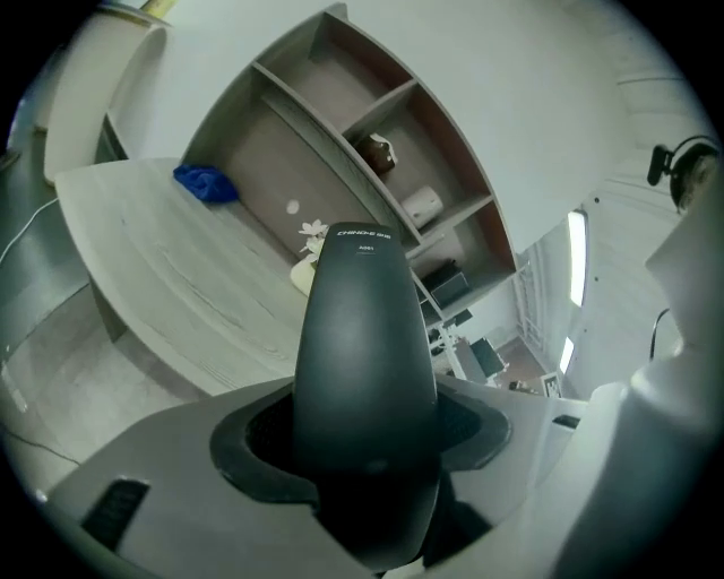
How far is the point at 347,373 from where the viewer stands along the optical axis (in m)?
0.077

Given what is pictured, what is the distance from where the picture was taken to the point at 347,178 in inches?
16.25

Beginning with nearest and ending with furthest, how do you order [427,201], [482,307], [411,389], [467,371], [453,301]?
[411,389] → [427,201] → [453,301] → [467,371] → [482,307]

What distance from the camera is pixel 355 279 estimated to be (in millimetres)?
99

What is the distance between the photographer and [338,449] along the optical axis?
0.061 metres

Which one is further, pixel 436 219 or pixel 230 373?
pixel 436 219

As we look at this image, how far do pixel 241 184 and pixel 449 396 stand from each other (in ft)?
2.171

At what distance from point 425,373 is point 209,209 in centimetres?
55.0

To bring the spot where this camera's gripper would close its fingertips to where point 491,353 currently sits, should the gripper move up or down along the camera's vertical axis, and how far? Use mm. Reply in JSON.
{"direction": "down", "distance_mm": 795}

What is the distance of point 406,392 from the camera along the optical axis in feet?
0.246

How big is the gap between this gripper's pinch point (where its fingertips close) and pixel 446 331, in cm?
287.4

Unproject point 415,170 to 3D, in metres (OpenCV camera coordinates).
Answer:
(0.148, -0.337, 0.405)

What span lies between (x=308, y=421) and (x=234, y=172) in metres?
0.653

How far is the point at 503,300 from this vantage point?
327.1 centimetres

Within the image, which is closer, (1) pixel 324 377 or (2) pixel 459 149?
(1) pixel 324 377

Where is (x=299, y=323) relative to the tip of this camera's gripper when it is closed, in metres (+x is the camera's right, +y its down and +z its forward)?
(-0.160, 0.026, 0.285)

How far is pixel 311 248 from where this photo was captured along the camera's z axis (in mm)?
384

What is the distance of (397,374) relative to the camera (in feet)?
0.257

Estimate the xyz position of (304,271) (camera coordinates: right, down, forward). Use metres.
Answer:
(-0.156, -0.052, 0.450)

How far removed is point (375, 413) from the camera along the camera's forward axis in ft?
0.231

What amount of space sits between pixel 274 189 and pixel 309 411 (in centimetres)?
56.3

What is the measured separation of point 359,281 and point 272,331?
0.302 m

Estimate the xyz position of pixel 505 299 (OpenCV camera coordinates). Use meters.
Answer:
(3.282, 0.182, 3.263)

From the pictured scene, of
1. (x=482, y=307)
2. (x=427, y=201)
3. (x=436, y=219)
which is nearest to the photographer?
(x=427, y=201)

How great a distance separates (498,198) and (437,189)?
0.237 metres

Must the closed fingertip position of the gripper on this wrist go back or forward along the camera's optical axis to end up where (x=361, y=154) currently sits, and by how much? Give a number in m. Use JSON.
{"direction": "forward", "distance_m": 0.200}
